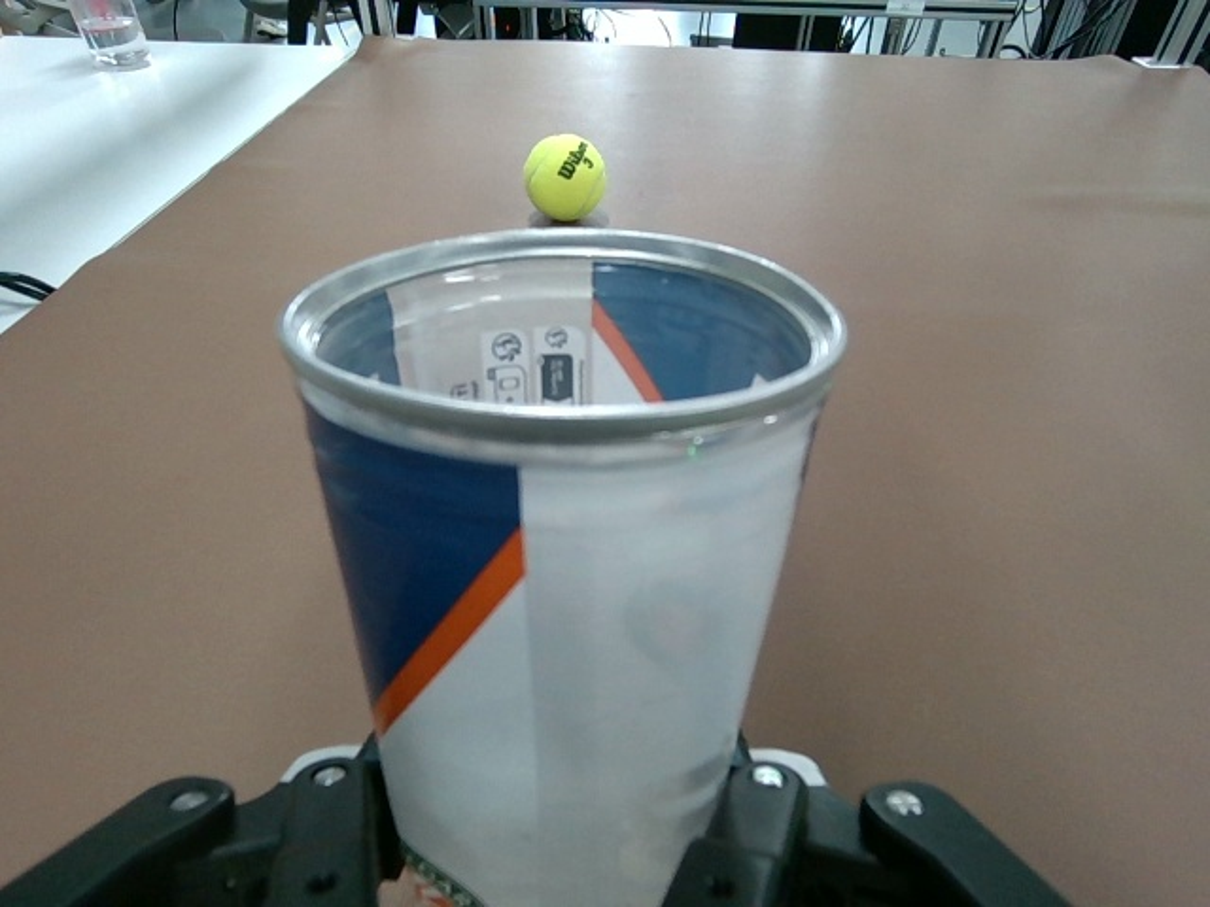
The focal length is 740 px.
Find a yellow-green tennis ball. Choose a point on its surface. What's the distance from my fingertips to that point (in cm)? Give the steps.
Where the fingertips would meet: at (564, 738), depth ≈ 16.4 cm
Yellow-green tennis ball: at (564, 165), depth ≈ 57.6 cm
Forward = object depth - fingertip depth = 57.6 - 16.4 = 41.2 cm
Right of the fingertips ≈ -2.6 cm
Down from the fingertips ≈ -29.6 cm
Distance = √(forward² + right² + down²) = √(41.2² + (-2.6)² + (-29.6)²) = 50.8 cm
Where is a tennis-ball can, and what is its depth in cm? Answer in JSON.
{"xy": [560, 420], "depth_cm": 7.4}
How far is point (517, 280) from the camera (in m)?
0.13
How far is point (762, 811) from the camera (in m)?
0.11
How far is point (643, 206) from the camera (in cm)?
65.4
